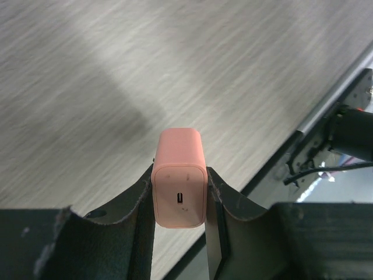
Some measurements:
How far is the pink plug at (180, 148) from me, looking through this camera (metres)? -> 0.120 m.
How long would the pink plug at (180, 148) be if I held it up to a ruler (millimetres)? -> That's around 57 mm.
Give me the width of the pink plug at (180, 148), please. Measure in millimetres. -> Maybe 27 mm.
